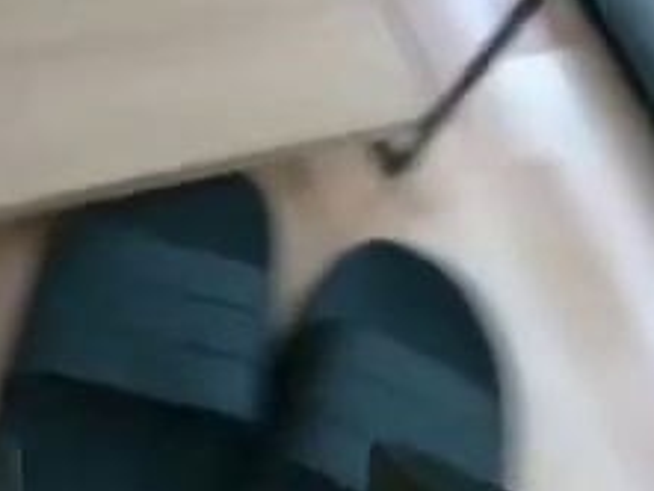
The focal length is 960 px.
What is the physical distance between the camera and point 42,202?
0.349 metres

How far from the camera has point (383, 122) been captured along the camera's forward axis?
0.408 m

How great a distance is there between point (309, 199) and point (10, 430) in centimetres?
17.3

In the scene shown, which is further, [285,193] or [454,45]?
[454,45]

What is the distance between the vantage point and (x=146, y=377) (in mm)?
316

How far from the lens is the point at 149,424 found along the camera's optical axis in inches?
13.04

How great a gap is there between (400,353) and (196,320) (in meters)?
0.075

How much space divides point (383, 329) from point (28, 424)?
0.445ft

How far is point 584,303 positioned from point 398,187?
0.095 meters

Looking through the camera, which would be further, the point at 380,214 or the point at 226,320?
the point at 380,214

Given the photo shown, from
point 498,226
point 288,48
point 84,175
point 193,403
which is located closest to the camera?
point 193,403

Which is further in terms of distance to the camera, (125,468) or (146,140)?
(146,140)

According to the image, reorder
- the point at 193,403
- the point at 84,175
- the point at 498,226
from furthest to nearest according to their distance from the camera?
the point at 498,226 → the point at 84,175 → the point at 193,403

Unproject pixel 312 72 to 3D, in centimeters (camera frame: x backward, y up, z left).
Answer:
(-40.8, 7.1, 0.8)

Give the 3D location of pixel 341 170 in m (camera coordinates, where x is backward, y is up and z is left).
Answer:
(-0.446, 0.033, -0.004)

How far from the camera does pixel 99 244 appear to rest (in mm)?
345

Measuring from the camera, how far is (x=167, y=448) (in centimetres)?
33.2

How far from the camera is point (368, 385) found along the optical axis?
0.340m

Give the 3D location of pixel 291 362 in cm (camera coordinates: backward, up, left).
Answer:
(-35.2, -4.2, 1.4)

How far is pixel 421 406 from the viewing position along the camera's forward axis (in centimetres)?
34.6

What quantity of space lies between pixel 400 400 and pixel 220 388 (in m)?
0.064

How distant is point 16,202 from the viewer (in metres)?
0.342

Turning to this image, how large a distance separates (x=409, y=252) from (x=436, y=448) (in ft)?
0.294
